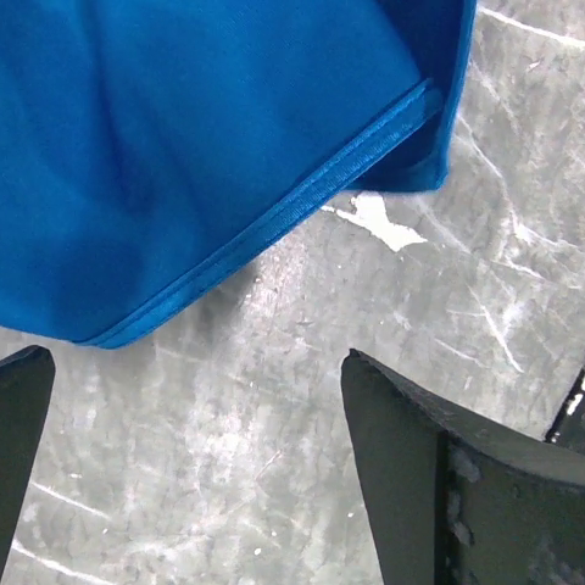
Query: Is the cloth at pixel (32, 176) positioned less than 3.1 centimetres from the arm's fingertips?
Result: Nope.
